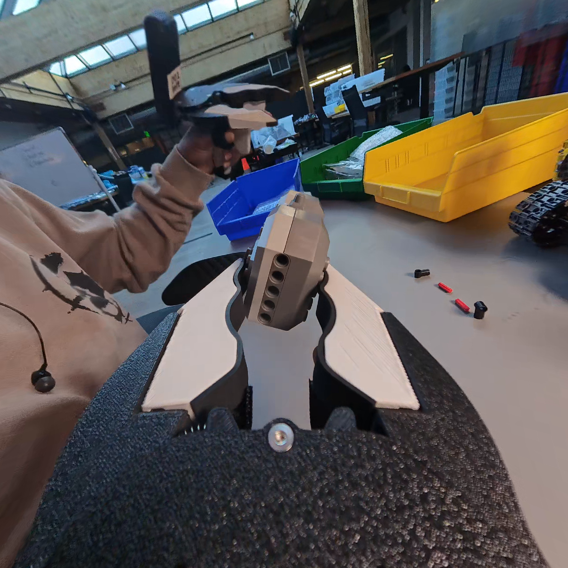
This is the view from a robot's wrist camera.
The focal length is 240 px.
In this image, the spot at <44, 140> is behind the spot at <232, 134> by roughly 1946 mm.
In this image, the spot at <203, 124> is behind the spot at <555, 336> by roughly 139 mm.
In this image, the spot at <51, 2> is behind the spot at <558, 491> by roughly 3479 mm.
Along the camera's viewing axis, the spot at <191, 548> is 38 mm out.
The segment joining the spot at <558, 491> and the spot at <555, 336> has a length of 115 mm.
